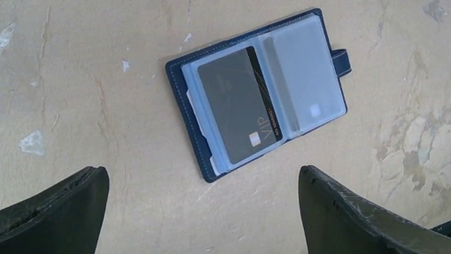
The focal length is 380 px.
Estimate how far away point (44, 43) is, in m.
0.262
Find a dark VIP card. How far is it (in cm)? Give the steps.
Position in the image: (233, 82)
Endpoints: (224, 56), (258, 151)
Apparent size = √((258 − 224)² + (151 − 56)²) = 101 px
True size ≈ 8.5 cm
Distance = focal length × true size ÷ apparent size = 380 × 8.5 ÷ 101 = 32.0 cm
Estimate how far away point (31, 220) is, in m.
0.088
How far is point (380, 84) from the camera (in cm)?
39.0
